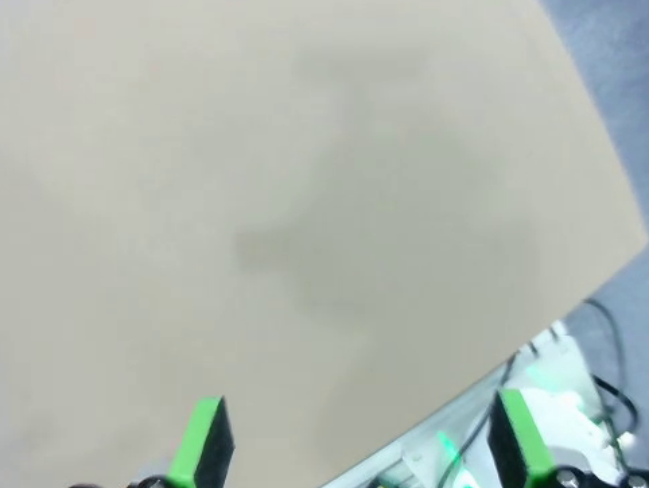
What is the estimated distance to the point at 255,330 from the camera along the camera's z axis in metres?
0.334

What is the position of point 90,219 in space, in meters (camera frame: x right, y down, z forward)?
(-0.158, -0.018, 0.307)

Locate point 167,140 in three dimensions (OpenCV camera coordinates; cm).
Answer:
(-10.3, -6.8, 30.6)

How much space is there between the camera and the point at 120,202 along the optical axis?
30.8 cm

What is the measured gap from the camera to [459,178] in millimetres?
336

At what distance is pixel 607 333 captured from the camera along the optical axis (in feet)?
4.592

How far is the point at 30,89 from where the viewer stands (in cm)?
28.6

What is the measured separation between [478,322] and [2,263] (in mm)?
358

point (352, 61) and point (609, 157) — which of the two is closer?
point (352, 61)

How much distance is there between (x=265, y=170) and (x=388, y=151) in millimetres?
83

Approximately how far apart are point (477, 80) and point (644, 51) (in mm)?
1405

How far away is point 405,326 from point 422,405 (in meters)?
0.068

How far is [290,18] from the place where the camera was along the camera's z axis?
303 mm

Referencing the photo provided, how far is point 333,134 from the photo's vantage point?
0.319m

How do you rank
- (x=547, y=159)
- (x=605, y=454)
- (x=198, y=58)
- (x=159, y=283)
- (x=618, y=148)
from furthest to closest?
(x=618, y=148) > (x=605, y=454) > (x=547, y=159) > (x=159, y=283) > (x=198, y=58)

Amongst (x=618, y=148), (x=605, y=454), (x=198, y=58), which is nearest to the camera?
(x=198, y=58)

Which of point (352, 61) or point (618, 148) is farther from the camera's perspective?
point (618, 148)

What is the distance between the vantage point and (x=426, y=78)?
1.053ft

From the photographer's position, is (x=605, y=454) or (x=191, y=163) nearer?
(x=191, y=163)

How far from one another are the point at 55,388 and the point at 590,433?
51.0cm

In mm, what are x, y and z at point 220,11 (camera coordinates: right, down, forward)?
(-70, -154, 296)

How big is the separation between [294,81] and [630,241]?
306mm

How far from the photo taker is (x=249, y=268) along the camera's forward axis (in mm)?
327
